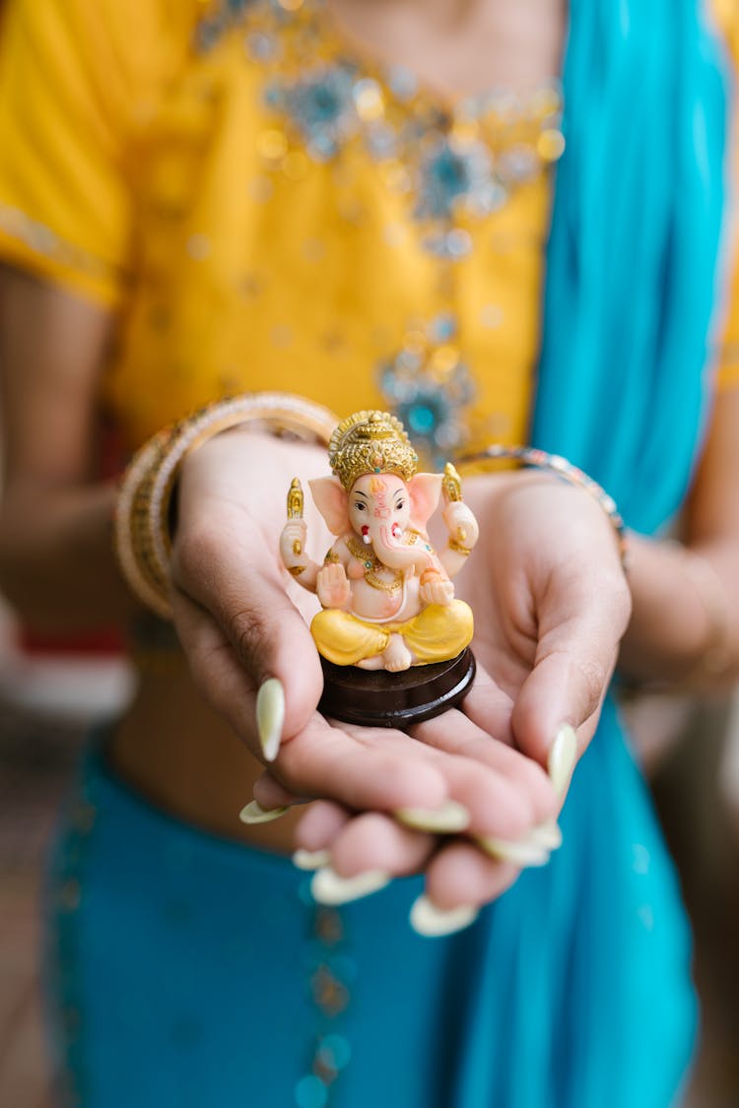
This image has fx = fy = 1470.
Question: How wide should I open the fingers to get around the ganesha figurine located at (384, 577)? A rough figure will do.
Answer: 4 cm or so.

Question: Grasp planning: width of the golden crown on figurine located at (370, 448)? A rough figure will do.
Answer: I'd say 2 cm.

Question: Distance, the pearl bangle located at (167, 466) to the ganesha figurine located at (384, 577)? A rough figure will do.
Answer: Just about 8 cm.

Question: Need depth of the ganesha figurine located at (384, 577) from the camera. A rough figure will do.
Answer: Depth: 39 cm.

